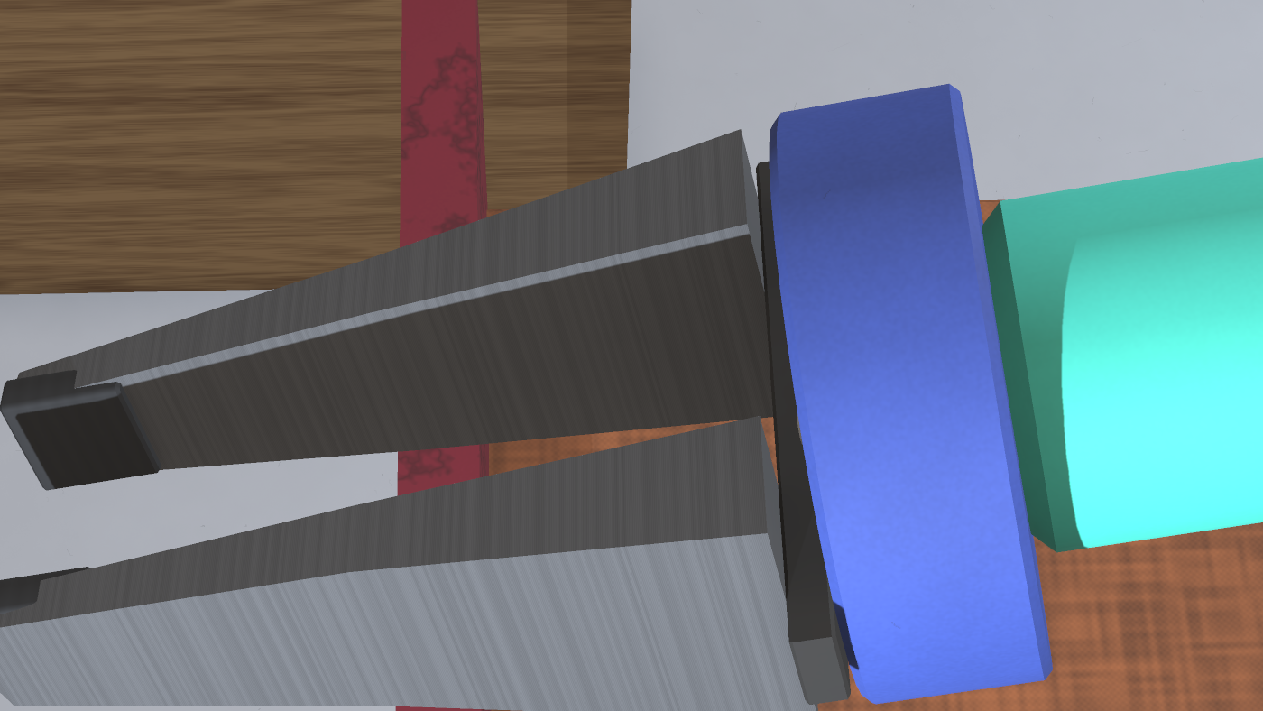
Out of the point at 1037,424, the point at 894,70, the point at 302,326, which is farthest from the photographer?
the point at 894,70

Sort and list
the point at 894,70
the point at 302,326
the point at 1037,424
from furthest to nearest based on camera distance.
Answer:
the point at 894,70 → the point at 302,326 → the point at 1037,424

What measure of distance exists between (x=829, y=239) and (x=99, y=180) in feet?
4.56

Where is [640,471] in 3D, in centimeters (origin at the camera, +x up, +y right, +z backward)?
(-1.5, 0.1, -35.8)

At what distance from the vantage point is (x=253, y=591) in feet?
1.20

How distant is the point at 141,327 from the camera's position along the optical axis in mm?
1794

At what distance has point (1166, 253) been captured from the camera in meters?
0.36

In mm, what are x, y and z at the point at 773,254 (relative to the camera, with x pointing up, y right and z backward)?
(14, 20, -398)

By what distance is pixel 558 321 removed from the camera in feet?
1.30

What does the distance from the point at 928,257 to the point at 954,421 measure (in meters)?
0.02

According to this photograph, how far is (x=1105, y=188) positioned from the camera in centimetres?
37.2

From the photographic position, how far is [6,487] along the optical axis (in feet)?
5.69

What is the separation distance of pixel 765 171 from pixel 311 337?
71 mm

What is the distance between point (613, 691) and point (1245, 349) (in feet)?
0.31

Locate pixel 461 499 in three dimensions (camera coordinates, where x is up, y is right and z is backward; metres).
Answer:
(-0.019, -0.022, -0.364)

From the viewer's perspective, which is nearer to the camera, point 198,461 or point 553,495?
point 553,495

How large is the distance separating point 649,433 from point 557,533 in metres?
0.45

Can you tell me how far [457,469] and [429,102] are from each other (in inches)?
4.35

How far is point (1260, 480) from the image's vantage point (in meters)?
0.36

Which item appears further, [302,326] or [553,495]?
[302,326]

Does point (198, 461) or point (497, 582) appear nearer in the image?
point (497, 582)

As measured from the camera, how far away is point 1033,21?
6.340ft

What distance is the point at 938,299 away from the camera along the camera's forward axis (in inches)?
13.49
